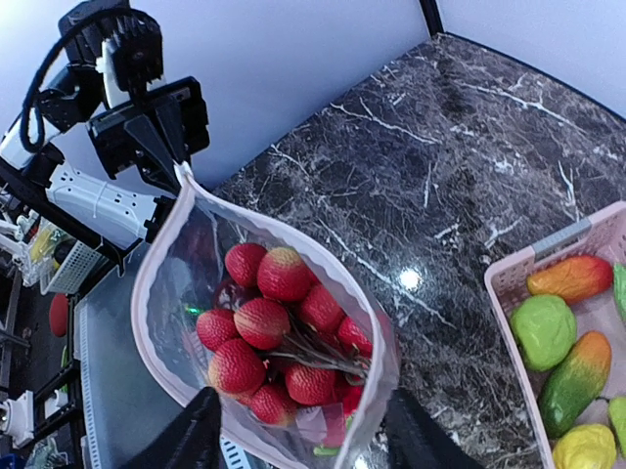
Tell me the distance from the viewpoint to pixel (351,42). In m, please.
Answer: 0.67m
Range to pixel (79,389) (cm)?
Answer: 62cm
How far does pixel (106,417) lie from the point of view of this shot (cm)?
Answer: 54cm
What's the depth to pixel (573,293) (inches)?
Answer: 11in
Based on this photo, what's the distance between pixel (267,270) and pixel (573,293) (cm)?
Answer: 33cm
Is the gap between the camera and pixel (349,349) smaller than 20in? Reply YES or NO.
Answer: YES
